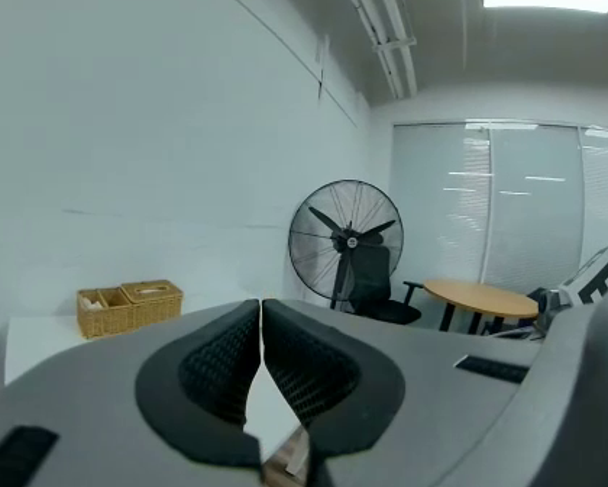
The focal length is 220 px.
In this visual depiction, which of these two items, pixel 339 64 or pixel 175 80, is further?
pixel 339 64

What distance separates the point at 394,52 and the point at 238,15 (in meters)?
1.625

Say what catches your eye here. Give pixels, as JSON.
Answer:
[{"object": "round wooden table", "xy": [484, 297]}]

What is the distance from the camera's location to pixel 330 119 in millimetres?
1494

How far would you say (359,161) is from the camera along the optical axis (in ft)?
7.175

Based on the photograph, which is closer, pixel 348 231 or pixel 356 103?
pixel 348 231

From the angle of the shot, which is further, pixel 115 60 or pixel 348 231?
pixel 348 231

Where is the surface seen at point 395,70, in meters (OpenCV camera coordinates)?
(0.973, -1.580, 1.677)

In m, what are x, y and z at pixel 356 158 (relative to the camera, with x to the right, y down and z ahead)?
(0.550, -0.820, 2.089)

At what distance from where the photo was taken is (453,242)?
6.885 ft

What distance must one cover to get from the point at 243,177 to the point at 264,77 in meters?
0.516

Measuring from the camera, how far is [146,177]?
0.532m

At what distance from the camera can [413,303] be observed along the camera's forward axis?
2233 millimetres

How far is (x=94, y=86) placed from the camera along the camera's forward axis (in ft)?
1.028

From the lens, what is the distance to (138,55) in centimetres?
37.5

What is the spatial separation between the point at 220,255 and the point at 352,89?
1.981 meters

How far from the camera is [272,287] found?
125.8cm

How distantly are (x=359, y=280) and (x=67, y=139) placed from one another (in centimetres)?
155.0
